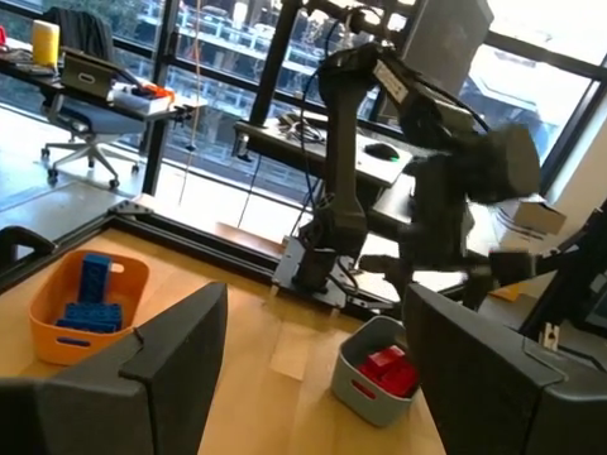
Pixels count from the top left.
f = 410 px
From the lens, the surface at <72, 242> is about 60.6 centimeters away.
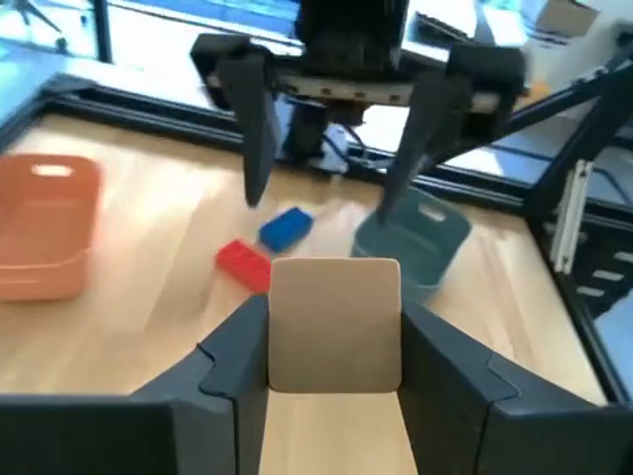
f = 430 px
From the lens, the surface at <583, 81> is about 52.8 centimeters away.
